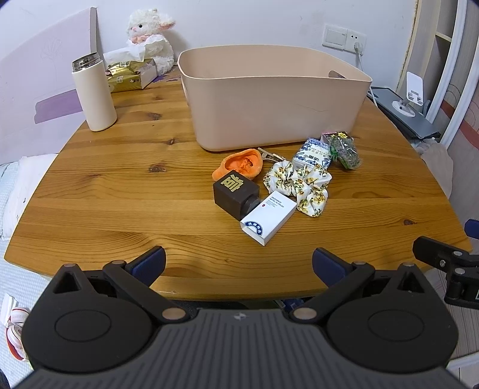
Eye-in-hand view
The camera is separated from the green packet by 0.28 m.
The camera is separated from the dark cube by 0.23 m.
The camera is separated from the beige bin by 0.24 m.
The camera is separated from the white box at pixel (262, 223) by 0.22 m.
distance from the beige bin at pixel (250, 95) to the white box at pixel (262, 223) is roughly 0.15 m
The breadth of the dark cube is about 0.05 m.
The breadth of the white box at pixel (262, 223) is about 0.03 m.
